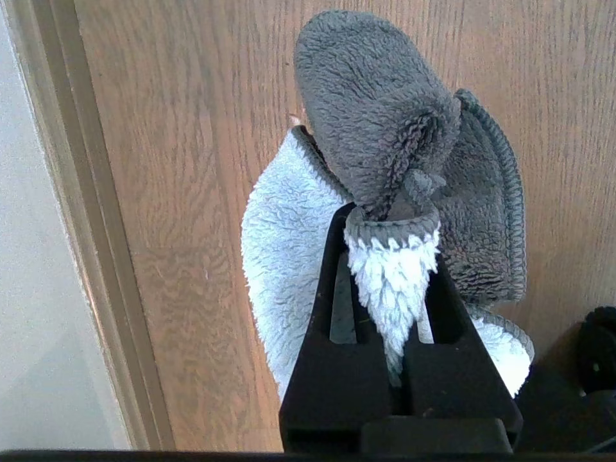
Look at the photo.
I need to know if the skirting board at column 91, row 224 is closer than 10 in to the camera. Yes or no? No
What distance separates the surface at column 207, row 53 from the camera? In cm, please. Roughly 42.3 cm from the viewpoint.
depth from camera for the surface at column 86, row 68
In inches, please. That's 16.8 in.
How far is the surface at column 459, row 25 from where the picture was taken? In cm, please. Looks like 39.9 cm.
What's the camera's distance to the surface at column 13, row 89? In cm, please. Estimated at 36.0 cm.
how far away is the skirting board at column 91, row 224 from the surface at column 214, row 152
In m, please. Just about 0.143 m.
